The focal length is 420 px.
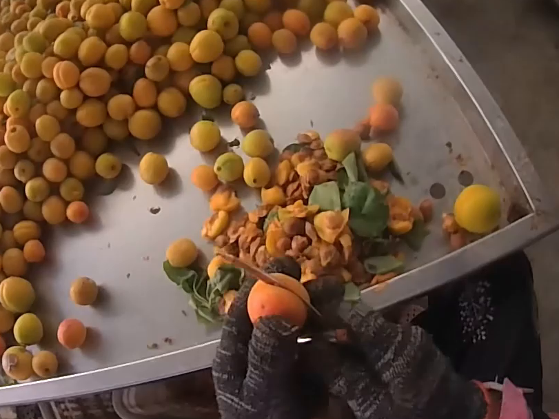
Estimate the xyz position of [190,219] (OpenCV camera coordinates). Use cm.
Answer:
(-11.2, 1.2, 52.6)

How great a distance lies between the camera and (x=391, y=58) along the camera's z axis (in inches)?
21.54

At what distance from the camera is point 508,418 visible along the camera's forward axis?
23.0cm

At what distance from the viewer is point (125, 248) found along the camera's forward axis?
53.0 centimetres

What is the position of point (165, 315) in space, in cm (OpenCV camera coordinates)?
(-13.4, 12.9, 48.7)

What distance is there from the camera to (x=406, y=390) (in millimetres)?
223

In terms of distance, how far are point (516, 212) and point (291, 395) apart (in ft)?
1.159

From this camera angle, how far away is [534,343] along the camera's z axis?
1.317 feet

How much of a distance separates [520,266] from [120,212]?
20.23 inches

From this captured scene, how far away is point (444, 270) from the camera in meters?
0.395

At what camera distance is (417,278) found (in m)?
0.396

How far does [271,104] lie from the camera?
59.5 centimetres

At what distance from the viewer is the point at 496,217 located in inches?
16.46

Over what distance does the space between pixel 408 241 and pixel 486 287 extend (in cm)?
10.4

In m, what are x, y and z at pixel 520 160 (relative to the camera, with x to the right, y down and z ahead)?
(0.270, -0.050, 0.413)
